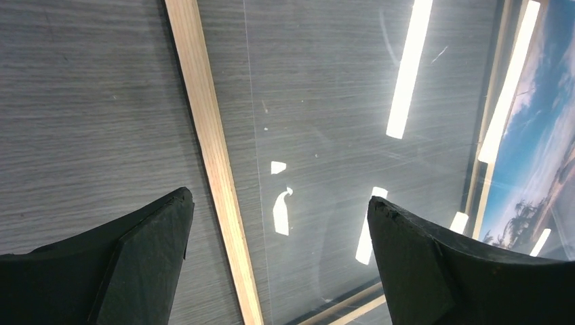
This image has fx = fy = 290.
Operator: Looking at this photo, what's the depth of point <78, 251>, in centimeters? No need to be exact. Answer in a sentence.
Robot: Seen from the camera, point <78, 251> lies at a depth of 7 cm.
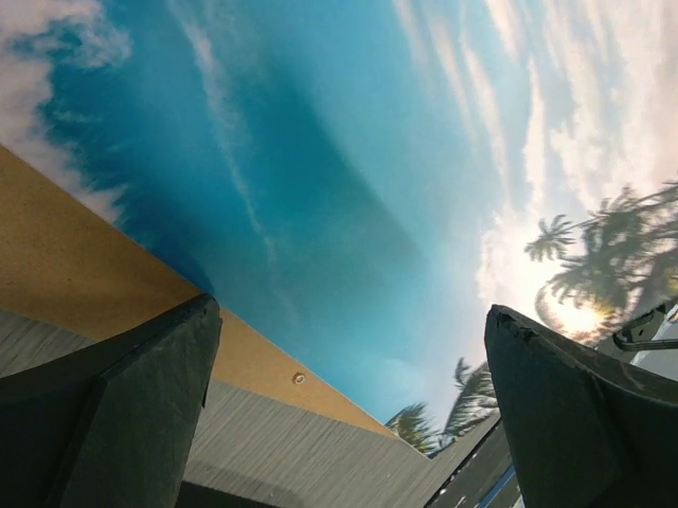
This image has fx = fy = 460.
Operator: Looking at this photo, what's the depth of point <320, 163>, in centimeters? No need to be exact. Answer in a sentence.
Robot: Seen from the camera, point <320, 163> lies at a depth of 15 cm.
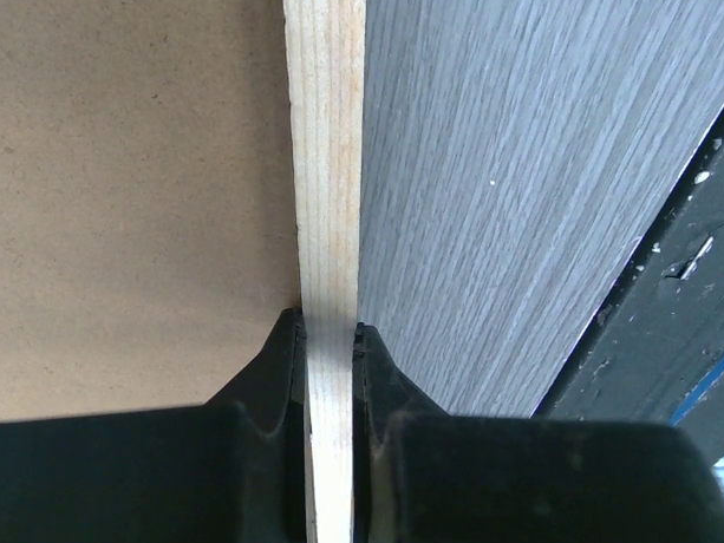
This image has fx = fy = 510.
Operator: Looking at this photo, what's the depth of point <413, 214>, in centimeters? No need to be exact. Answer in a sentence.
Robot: Seen from the camera, point <413, 214> lies at a depth of 16 cm.
